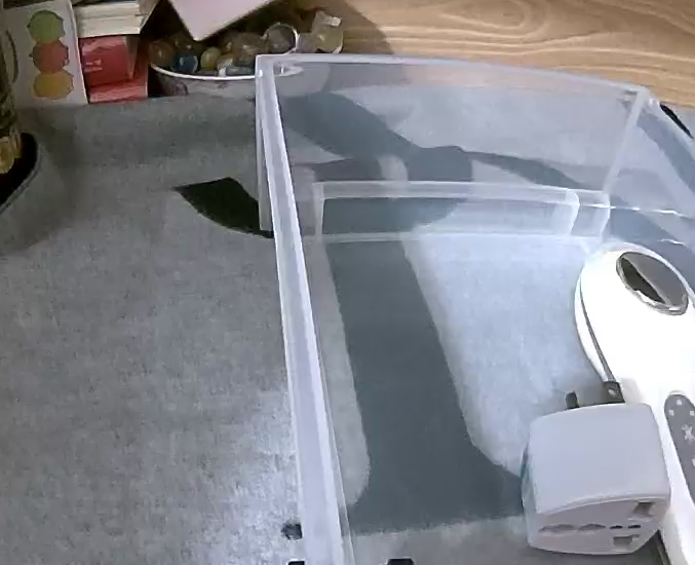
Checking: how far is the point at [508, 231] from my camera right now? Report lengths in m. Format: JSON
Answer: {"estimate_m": 0.278}
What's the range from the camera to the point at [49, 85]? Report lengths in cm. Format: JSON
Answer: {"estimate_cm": 27.7}
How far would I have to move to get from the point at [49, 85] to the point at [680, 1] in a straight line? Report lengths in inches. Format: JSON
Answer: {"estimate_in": 17.6}
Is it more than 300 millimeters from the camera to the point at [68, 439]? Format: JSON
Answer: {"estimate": false}
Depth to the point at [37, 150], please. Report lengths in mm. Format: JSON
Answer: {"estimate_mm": 252}
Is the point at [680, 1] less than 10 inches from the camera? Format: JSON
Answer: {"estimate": false}
